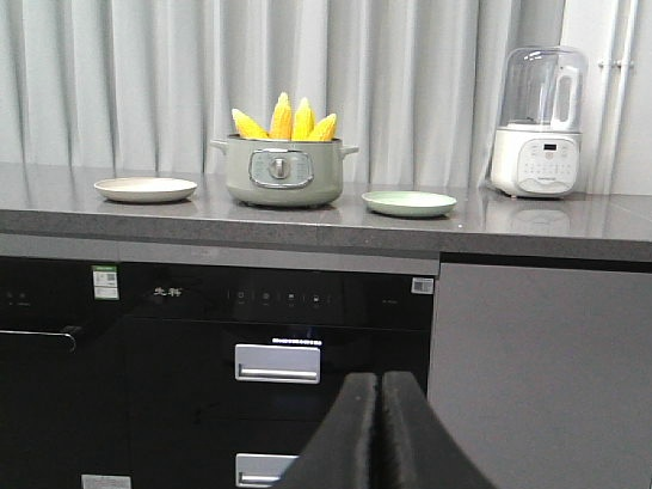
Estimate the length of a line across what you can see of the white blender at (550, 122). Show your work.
True span ≈ 21.9 cm
Opposite edges: (498, 119), (579, 124)
Span in pixels = √((579 - 498)² + (124 - 119)²) = 81 px
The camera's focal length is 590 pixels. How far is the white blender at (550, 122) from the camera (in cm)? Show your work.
Distance from the camera = focal length × true span / span in pixels = 590 × 21.9 / 81 = 159.5 cm
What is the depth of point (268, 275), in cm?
110.9
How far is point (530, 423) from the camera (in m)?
1.178
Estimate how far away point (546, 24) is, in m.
1.601
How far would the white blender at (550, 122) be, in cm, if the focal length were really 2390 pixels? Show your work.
Distance from the camera = focal length × true span / span in pixels = 2390 × 21.9 / 81 = 646.2 cm
